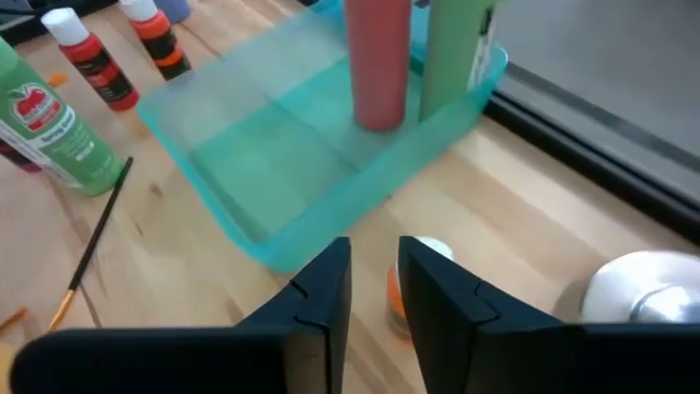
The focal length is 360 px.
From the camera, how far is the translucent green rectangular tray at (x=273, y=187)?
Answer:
309 millimetres
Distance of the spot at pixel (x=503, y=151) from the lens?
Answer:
310 millimetres
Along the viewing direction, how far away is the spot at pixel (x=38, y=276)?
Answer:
281 millimetres
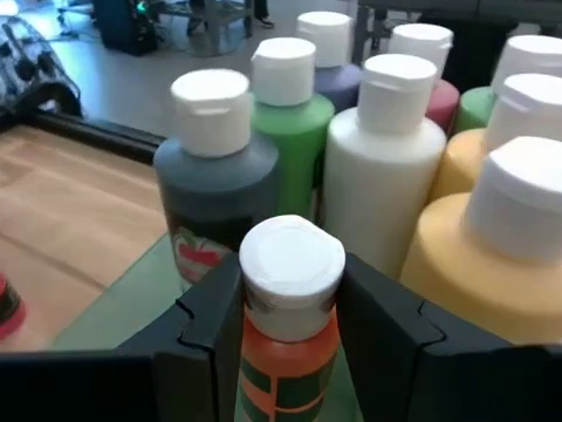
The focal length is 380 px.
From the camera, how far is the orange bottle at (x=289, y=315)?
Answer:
97 millimetres
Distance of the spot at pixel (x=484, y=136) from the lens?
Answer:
148 millimetres
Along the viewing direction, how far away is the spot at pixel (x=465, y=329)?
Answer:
67 millimetres
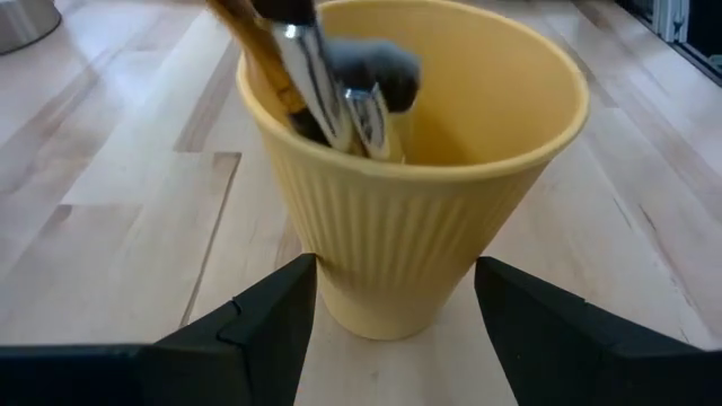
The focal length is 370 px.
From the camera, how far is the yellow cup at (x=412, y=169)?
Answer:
66 millimetres
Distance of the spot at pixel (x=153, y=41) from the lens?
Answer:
316 millimetres
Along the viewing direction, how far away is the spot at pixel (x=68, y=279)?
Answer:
163 millimetres
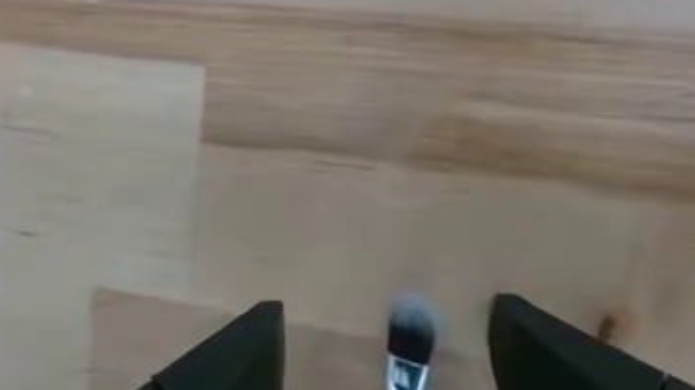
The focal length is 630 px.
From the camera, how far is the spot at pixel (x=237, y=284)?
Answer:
110 millimetres
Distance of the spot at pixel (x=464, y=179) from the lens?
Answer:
100 millimetres
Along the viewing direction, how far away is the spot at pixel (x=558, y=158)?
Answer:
97 millimetres
